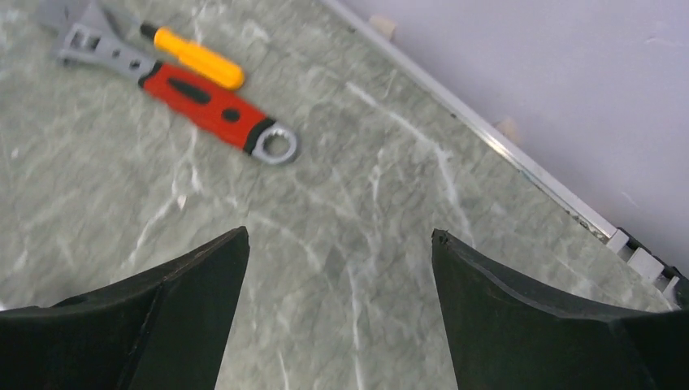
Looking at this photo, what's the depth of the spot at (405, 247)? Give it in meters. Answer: The depth is 0.242 m.
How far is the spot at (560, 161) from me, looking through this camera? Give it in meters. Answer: Looks like 0.274 m.
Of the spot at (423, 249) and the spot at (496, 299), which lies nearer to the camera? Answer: The spot at (496, 299) is nearer the lens.
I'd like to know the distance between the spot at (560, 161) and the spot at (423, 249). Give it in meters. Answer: Roughly 0.134 m.
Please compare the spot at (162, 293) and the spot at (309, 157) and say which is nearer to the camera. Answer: That would be the spot at (162, 293).
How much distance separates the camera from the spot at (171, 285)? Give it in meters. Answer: 0.088 m, roughly.
